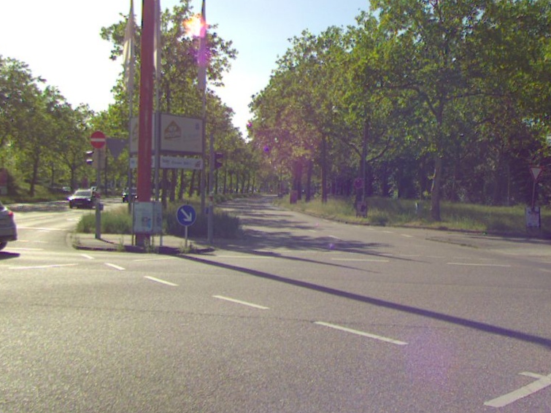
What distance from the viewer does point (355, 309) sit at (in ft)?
30.4

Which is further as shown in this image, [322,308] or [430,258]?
[430,258]

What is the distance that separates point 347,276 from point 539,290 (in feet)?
11.1

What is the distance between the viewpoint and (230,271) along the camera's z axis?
13.8 metres

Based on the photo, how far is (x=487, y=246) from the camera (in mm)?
22202

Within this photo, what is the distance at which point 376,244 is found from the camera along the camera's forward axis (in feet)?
73.7

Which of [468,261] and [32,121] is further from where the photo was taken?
[32,121]

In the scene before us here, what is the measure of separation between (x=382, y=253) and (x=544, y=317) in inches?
393

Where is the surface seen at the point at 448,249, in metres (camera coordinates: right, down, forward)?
(5.00, 1.20, 20.72)

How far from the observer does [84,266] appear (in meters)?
14.5

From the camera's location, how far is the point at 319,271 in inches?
560

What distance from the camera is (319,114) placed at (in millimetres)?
53616

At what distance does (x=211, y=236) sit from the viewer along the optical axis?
23.3 m

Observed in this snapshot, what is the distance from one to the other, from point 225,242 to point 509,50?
19.1 metres

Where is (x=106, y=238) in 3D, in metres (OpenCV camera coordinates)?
(-5.34, 0.98, 23.27)

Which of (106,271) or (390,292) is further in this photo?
(106,271)

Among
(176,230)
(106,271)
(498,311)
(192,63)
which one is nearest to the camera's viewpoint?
(498,311)

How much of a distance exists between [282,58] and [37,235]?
1883 inches

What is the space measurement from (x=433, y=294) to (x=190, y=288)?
145 inches

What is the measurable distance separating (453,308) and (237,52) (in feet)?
94.4

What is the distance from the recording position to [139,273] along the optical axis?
13346mm

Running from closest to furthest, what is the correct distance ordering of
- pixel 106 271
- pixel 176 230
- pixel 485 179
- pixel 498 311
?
pixel 498 311
pixel 106 271
pixel 176 230
pixel 485 179

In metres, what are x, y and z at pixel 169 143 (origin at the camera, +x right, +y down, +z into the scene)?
(-4.35, -2.51, 30.06)
